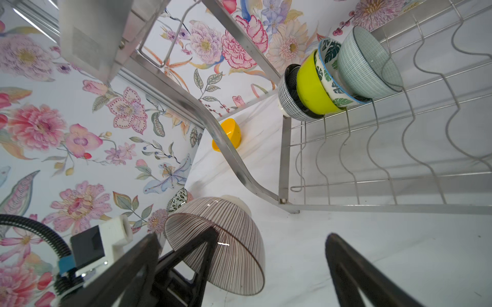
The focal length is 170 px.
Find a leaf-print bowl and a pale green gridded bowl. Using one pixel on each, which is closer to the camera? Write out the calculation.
Leaf-print bowl: pixel (328, 47), depth ≈ 30.1 cm
Pale green gridded bowl: pixel (368, 68), depth ≈ 22.3 cm
Comparison: 22.3 < 30.1
Closer: pale green gridded bowl
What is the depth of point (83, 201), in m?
0.559
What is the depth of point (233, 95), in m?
0.678
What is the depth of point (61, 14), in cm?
9.4
